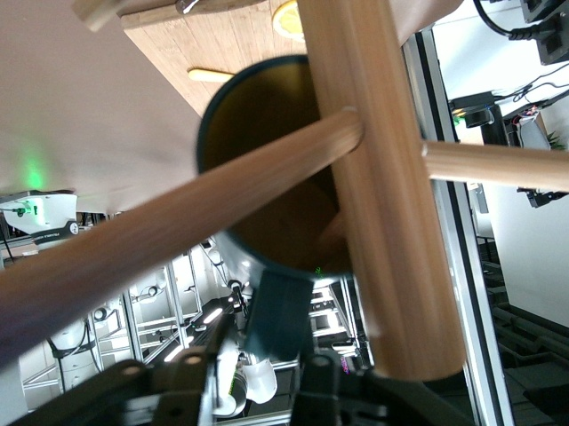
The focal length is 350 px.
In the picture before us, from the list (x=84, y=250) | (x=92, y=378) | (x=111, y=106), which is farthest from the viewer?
(x=111, y=106)

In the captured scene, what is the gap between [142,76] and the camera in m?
0.469

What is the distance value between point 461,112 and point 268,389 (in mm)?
995

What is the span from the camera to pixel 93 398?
0.319 ft

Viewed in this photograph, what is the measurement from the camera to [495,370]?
48.2 centimetres

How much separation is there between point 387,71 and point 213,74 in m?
0.438

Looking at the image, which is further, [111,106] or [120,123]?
[120,123]

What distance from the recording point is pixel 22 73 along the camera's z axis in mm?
406

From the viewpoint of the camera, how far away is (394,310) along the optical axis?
8.5 centimetres

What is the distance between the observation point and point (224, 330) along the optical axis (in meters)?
0.143

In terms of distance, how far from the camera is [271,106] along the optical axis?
0.138 meters

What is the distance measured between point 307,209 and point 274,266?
41mm

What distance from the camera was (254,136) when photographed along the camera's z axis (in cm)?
14.6

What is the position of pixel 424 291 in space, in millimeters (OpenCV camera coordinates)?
(33, 18, 83)

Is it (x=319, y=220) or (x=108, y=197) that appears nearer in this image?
(x=319, y=220)

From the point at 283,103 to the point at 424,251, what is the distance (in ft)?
0.274

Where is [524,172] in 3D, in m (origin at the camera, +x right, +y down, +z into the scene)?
(0.062, -0.012, 0.090)

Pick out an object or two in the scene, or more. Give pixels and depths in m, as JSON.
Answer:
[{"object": "handle", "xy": [276, 311], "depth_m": 0.106}]
